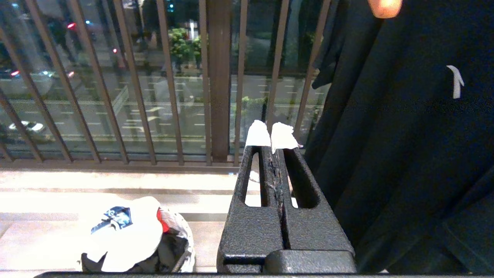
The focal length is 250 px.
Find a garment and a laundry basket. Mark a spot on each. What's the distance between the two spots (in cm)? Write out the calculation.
Garment: at (126, 233), depth ≈ 76.5 cm
Laundry basket: at (185, 241), depth ≈ 85.0 cm
Gap in the image plane ≈ 17.2 cm
Depth gap = 85.0 - 76.5 = 8.5 cm
Total distance = √(gap in the image plane² + depth gap²) = √(17.2² + 8.5²) = 19.2 cm
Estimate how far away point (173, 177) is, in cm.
112.8
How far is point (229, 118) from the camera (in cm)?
102.3
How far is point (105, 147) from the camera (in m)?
1.118
